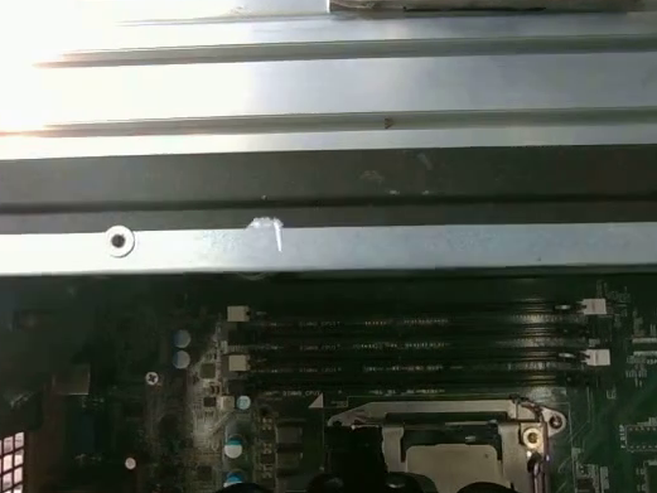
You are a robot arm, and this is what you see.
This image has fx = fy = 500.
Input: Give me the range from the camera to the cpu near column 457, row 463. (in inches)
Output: 8.1 inches from the camera.
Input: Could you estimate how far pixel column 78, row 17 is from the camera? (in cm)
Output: Somewhere near 27.1 centimetres.
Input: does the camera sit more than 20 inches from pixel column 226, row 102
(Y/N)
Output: N
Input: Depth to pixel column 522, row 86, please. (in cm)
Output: Close to 26.1 centimetres.
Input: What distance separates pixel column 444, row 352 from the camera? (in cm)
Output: It's 21.9 centimetres away.
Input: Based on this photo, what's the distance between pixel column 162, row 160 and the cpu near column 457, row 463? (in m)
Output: Close to 0.183 metres.
